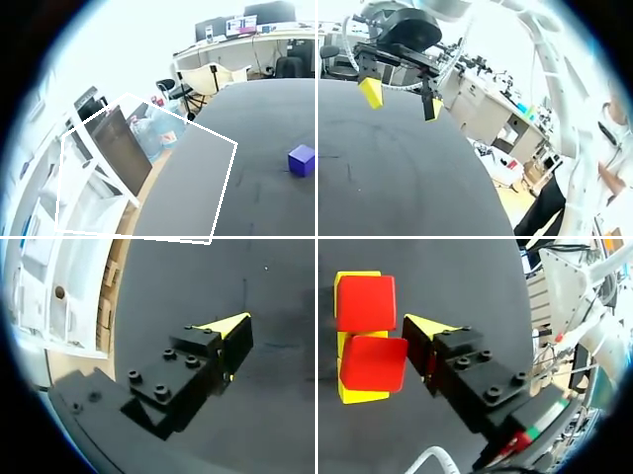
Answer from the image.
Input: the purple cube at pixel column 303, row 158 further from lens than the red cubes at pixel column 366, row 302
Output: Yes
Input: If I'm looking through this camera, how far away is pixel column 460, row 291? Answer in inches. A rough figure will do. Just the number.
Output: 9
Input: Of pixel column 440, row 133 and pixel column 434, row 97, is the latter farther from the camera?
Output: No
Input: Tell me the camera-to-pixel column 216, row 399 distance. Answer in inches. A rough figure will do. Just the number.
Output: 6
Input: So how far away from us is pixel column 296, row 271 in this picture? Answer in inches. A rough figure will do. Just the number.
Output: 9
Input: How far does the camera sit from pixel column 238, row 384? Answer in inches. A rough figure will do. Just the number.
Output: 7
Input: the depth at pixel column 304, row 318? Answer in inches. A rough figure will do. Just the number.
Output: 8
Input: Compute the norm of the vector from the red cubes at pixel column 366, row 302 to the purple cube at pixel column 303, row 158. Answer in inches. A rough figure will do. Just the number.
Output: 9
